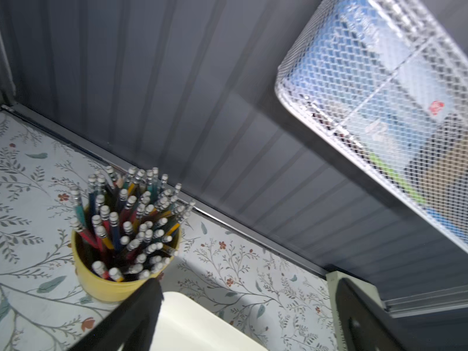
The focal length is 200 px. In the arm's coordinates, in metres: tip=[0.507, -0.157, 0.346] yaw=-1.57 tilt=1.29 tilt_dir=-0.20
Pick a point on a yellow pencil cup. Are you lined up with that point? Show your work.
Yellow pencil cup: pixel (109, 291)
Going straight down, the gripper lands at: (125, 346)
Offset right in the picture: about -0.050 m
Offset up in the picture: about 0.037 m
Picture right, in the arm's axes = (cos(yaw), sin(yaw)) = (cos(-1.57), sin(-1.57)) = (0.001, -1.000)
Picture up, in the arm's axes = (-sin(yaw), cos(yaw)) = (1.000, 0.001)
Move = offset right * picture right + offset up * picture up = -0.050 * (0.001, -1.000) + 0.037 * (1.000, 0.001) = (0.037, 0.050) m
Goal = tip + move = (0.507, -0.157) + (0.037, 0.050) = (0.544, -0.107) m
Length of the move = sqrt(0.037^2 + 0.050^2) = 0.062 m
Lined up (within 0.02 m)? 0.062 >= 0.02, so no
